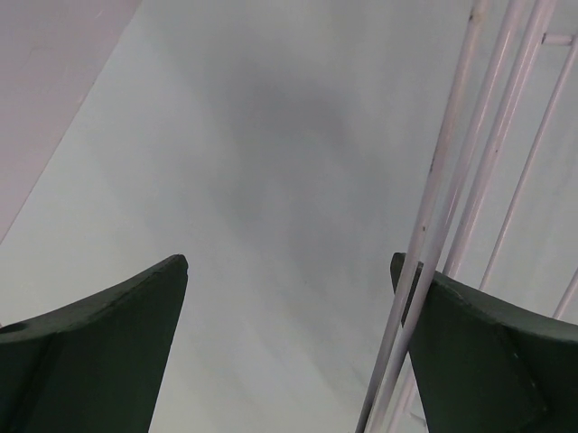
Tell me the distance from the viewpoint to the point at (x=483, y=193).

167 millimeters

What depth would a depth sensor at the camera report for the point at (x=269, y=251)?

225 millimeters

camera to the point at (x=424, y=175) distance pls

177 millimeters

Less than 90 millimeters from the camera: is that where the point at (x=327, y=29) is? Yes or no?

no

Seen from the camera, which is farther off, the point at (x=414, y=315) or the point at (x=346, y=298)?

the point at (x=346, y=298)

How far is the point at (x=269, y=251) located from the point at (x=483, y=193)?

125 millimeters

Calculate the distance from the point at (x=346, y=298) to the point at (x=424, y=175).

85 millimeters

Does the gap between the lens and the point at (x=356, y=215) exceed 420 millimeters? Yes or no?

no

